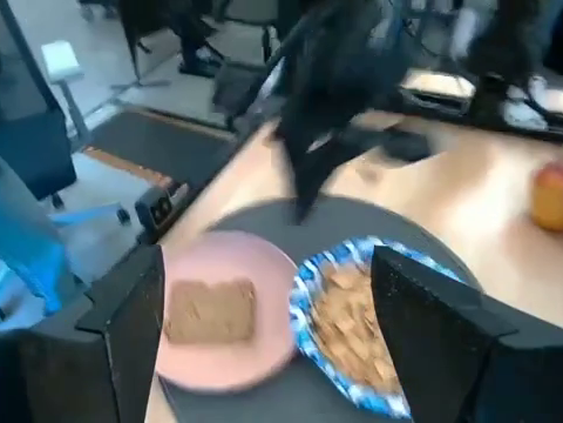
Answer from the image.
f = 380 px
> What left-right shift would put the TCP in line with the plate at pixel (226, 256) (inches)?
0.7 inches left.
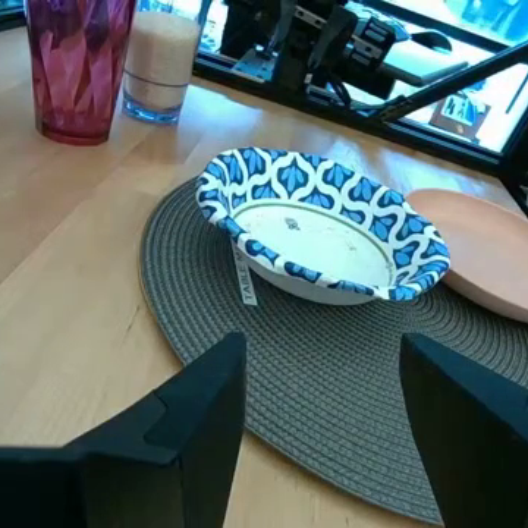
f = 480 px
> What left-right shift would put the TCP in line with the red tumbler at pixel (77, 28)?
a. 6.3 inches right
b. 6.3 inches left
b
